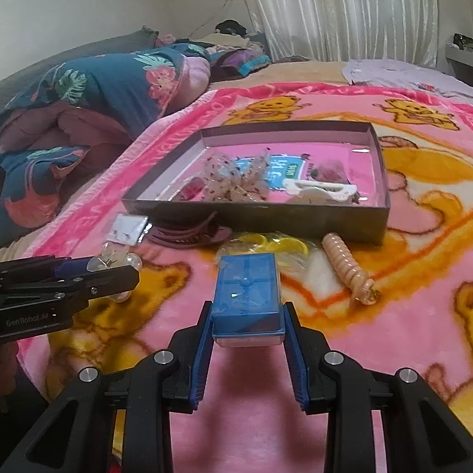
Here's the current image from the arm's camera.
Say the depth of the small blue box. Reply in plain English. Close to 101 mm.
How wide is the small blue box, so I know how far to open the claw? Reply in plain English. Best guess: 29 mm.
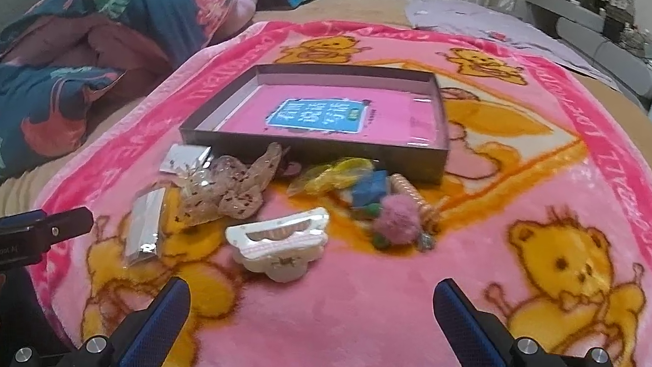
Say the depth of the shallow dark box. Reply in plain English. Close to 445 mm.
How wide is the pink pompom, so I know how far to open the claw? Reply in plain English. Best guess: 35 mm.
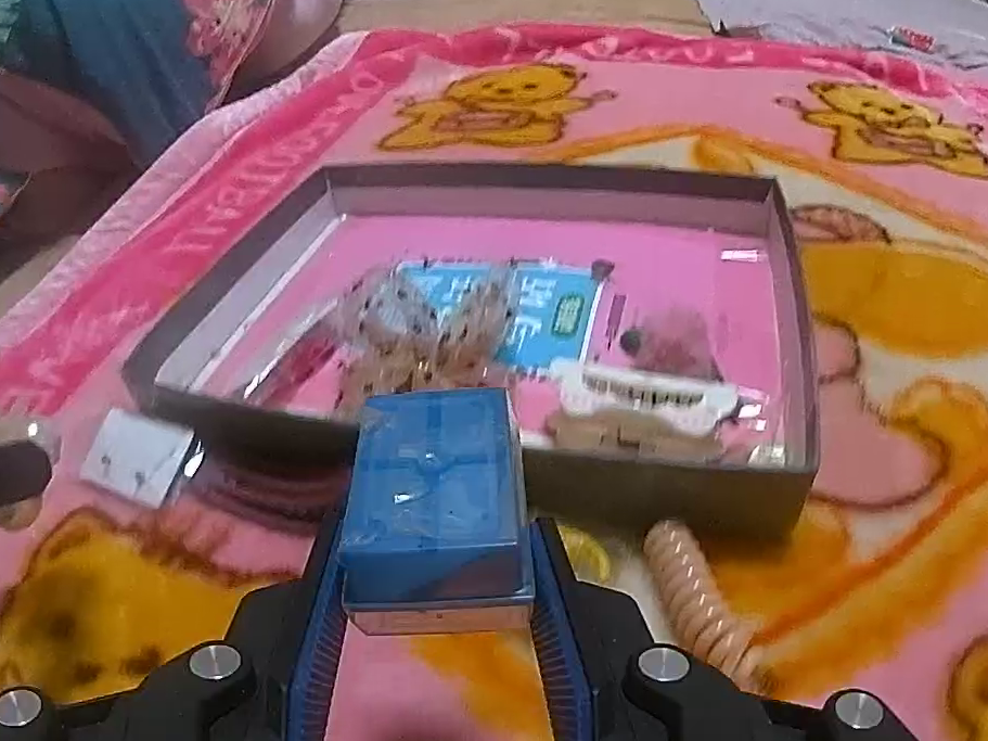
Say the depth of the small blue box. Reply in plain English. Close to 103 mm.
